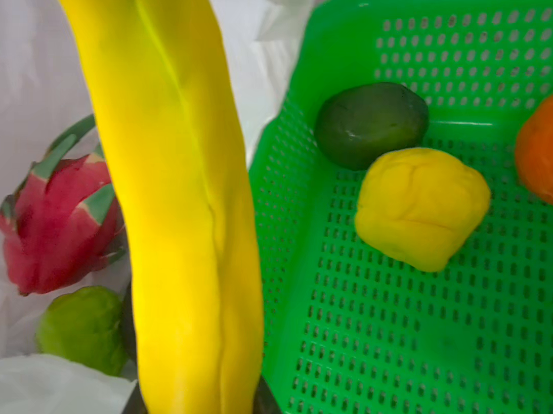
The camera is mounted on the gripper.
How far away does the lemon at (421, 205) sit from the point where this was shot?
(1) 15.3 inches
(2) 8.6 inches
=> 2
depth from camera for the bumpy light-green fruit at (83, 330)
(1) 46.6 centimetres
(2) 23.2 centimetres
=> 2
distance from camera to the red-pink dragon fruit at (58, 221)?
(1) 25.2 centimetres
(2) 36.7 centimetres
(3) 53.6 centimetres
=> 1
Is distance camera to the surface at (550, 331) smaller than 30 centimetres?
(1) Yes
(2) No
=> 1
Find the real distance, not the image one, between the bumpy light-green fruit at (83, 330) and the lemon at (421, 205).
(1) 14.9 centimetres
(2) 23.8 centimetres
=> 2
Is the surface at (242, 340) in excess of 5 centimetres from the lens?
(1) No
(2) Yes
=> 2
